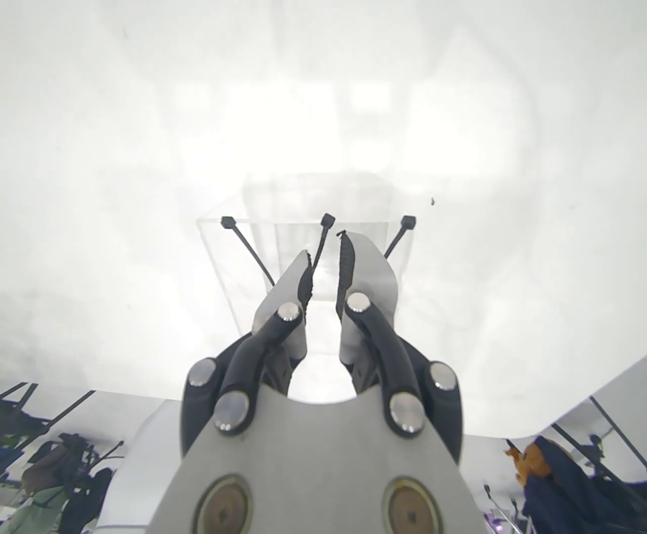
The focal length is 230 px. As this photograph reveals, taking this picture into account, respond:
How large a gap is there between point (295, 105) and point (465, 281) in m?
0.15

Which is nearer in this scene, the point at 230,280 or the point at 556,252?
the point at 556,252

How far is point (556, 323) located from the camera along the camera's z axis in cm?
16.4

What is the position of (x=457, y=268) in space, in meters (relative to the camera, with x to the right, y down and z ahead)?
(0.077, 0.011, 0.146)

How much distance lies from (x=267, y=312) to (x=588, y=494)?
2140 millimetres

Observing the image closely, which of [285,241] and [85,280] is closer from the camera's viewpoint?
[285,241]

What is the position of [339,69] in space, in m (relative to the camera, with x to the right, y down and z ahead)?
(0.000, -0.078, 0.096)

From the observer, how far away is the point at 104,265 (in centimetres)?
17.5

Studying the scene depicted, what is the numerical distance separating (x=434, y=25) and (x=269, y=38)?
6.6 cm

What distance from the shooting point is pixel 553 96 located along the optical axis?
0.10 metres

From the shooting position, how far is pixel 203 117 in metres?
0.11

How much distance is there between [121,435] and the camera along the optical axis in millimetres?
2505

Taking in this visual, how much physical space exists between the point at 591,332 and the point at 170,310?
33.8 cm

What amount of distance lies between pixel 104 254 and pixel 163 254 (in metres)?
0.05

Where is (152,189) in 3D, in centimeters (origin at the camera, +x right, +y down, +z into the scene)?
(-11.2, -3.7, 13.5)

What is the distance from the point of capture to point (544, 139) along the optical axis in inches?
4.11

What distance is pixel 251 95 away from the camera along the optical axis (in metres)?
0.10

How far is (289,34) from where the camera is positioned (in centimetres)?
9.2

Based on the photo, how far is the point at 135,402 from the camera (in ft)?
6.53

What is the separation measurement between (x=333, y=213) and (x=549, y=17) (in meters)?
0.12

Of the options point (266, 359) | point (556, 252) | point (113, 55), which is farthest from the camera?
point (556, 252)

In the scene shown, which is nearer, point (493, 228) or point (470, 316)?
point (493, 228)

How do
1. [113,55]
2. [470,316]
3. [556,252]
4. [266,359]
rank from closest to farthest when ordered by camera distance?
[266,359], [113,55], [556,252], [470,316]
